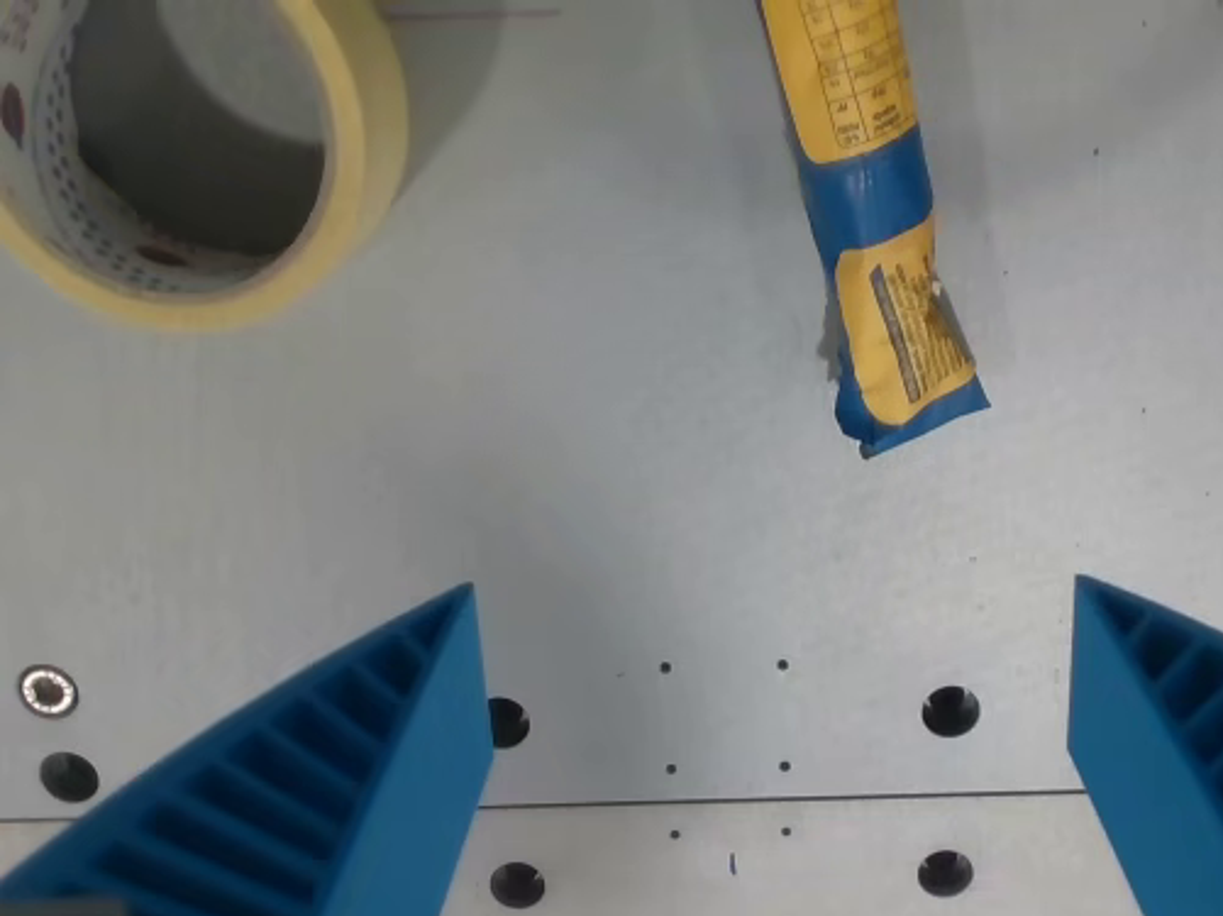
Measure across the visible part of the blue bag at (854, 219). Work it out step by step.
Physical size ≈ 3.1 cm
Edges: (812, 229), (931, 202)
Size in the image = √((931 − 812)² + (229 − 202)²) = 122 px
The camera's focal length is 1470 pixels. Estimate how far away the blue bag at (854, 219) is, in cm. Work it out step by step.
Depth = focal length × physical size ÷ size in the image = 1470 × 3.1 ÷ 122 = 37.4 cm
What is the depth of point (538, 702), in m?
0.46
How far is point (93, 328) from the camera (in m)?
0.41
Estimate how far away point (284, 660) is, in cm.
45.0
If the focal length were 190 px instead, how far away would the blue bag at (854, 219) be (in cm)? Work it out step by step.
Depth = focal length × physical size ÷ size in the image = 190 × 3.1 ÷ 122 = 4.8 cm
